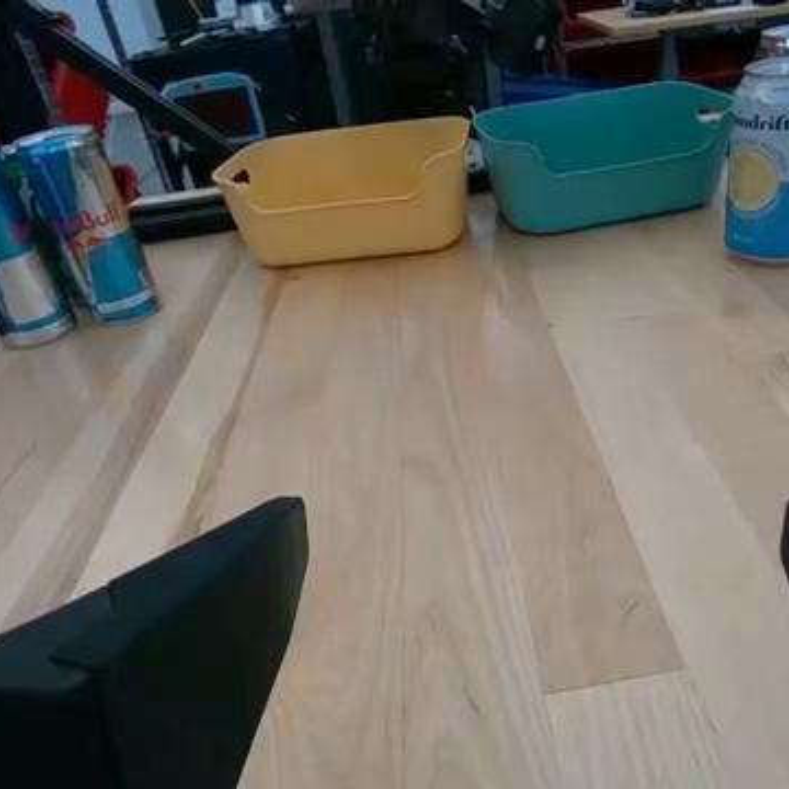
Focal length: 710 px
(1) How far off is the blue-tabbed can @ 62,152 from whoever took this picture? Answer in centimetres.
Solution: It's 46.9cm away.
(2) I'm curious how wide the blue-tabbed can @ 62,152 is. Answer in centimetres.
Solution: About 5.0cm, judging by the image.
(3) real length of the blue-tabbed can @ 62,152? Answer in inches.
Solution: 5.4in.
